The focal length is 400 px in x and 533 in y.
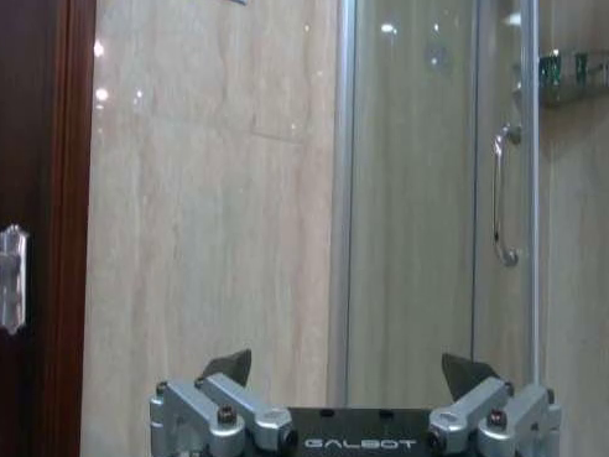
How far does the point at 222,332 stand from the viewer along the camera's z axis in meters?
0.83

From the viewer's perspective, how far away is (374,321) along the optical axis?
84.4 cm

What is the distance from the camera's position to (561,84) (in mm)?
1205

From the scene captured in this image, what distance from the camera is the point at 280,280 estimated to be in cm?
88.2

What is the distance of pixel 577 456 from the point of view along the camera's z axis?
118.5 cm

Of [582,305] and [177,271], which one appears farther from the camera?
[582,305]

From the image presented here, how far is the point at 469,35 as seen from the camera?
637 mm

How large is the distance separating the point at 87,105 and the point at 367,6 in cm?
60.9

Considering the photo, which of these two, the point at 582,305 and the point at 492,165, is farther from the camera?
the point at 582,305

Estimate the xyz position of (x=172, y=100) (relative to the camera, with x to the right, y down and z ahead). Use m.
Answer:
(-0.255, -0.186, 0.791)

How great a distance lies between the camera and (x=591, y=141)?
1.21 meters

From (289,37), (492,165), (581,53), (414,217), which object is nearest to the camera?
(492,165)

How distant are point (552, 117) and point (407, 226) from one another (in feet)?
2.90

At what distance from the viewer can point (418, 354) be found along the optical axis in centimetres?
71.1

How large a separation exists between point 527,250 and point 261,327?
0.53 m

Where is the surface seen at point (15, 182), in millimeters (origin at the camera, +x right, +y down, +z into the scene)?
(-530, -63, 765)

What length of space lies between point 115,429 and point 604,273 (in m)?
1.32

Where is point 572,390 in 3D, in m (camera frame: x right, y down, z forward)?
(0.841, 0.382, 1.211)

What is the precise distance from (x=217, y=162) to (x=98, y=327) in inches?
12.36

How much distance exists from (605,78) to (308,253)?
100.4cm

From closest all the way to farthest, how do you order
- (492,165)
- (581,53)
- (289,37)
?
1. (492,165)
2. (289,37)
3. (581,53)

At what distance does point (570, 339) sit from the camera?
1228 millimetres

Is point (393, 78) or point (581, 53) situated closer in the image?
point (393, 78)
